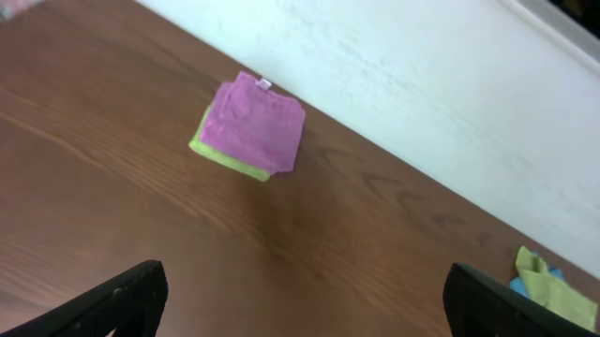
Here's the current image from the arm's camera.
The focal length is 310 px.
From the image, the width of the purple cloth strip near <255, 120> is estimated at 16 cm.
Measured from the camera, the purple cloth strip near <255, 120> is 53 cm away.
